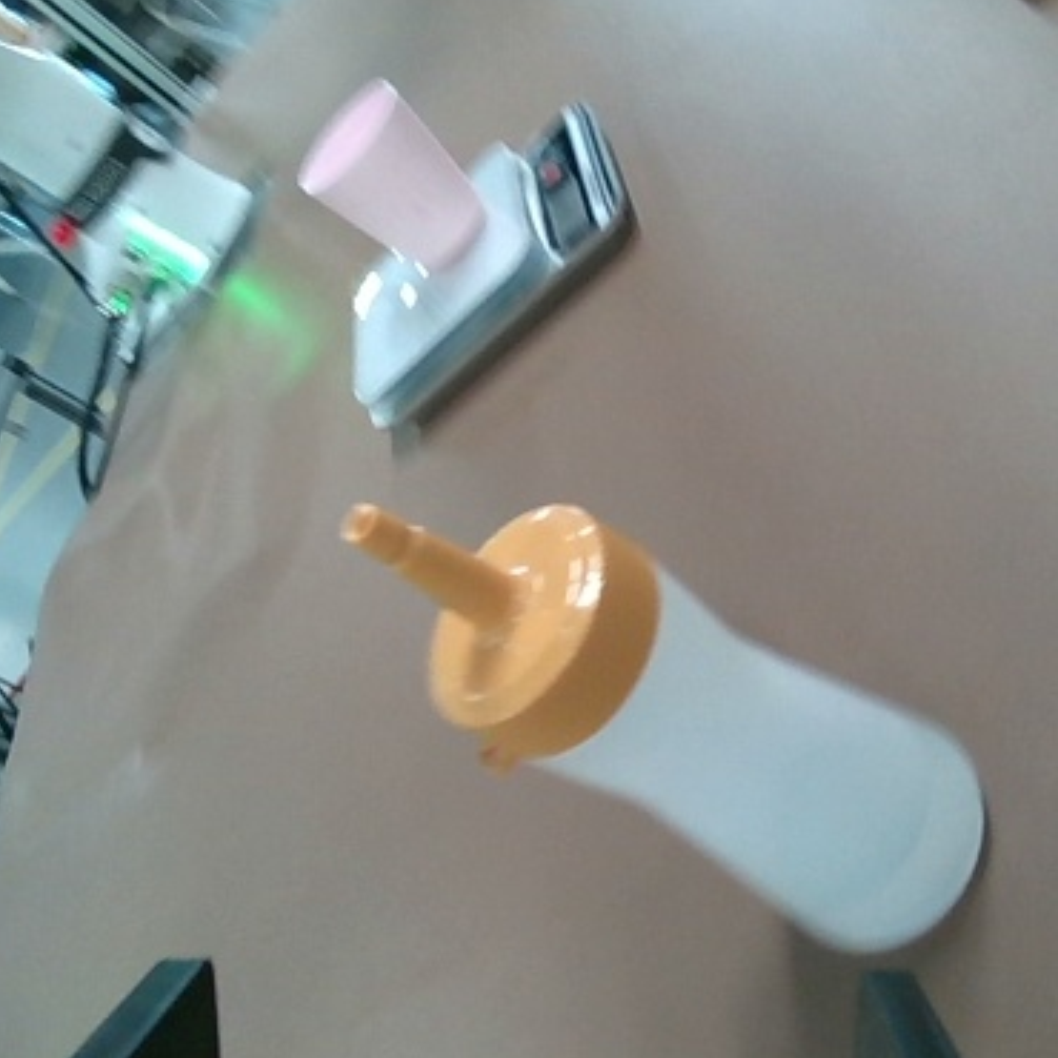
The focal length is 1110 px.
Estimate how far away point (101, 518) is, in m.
1.034
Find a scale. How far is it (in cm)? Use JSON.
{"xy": [430, 333], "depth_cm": 63.0}
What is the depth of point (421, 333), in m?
0.639
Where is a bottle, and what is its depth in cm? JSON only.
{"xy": [590, 670], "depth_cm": 21.8}
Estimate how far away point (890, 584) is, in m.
0.375
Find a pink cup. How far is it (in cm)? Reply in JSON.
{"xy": [373, 167], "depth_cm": 59.7}
